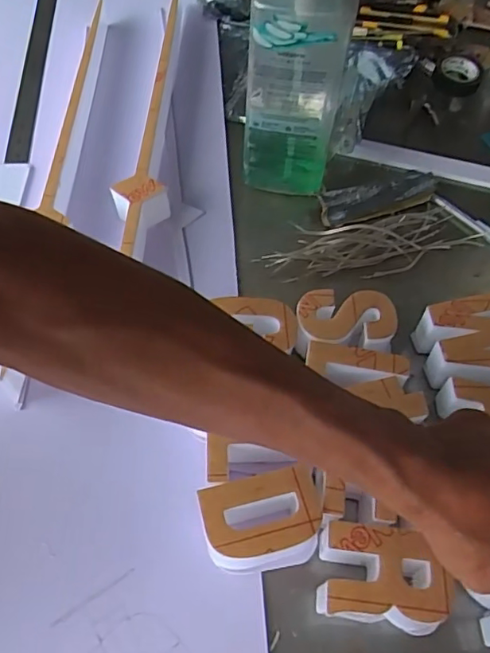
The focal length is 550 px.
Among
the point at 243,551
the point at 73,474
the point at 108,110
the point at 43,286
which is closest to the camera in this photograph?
the point at 43,286

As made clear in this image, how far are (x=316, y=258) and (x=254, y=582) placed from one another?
0.305m

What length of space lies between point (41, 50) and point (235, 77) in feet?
1.470

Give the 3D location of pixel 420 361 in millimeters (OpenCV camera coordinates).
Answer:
(162, 32, 520)

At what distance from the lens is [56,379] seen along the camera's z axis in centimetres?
26.6

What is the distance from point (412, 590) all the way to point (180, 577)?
0.160m

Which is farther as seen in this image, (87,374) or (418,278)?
(418,278)

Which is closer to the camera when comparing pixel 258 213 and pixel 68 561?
pixel 68 561

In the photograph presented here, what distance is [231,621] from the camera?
0.388 meters

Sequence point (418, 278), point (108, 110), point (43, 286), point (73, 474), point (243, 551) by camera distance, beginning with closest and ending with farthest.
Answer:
point (43, 286), point (243, 551), point (73, 474), point (418, 278), point (108, 110)

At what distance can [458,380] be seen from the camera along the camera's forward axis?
1.522 feet

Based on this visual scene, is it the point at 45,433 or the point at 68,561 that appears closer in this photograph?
the point at 68,561

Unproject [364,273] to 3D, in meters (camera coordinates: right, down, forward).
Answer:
(0.121, -0.054, 0.563)

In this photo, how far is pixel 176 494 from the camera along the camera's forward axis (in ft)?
1.434

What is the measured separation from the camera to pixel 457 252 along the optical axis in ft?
1.927

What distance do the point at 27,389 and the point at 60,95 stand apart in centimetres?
78.6

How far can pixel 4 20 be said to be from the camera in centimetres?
98.9

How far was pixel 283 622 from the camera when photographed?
1.296 feet

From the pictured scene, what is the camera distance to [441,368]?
18.54 inches

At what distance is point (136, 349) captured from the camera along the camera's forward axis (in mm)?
250

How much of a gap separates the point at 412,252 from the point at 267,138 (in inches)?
7.54

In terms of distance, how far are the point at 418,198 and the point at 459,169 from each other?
7.9 cm

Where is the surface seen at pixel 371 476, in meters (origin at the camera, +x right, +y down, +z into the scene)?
(0.061, 0.073, 0.273)
